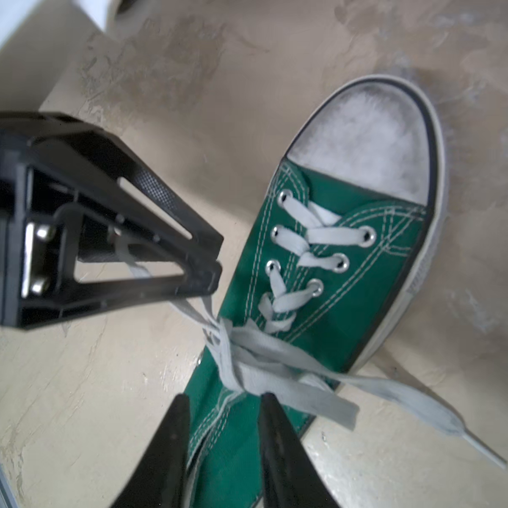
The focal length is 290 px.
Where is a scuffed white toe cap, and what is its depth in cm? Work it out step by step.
Location: (363, 142)
Opposite edges: (355, 184), (387, 78)
Span in the image = √((387 − 355)² + (184 − 78)²) = 111 px
True span ≈ 5.1 cm
Depth = focal length × true span ÷ span in the image = 290 × 5.1 ÷ 111 = 13.3 cm
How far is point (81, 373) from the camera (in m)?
0.273
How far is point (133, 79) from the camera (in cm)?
29.6
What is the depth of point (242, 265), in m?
0.163
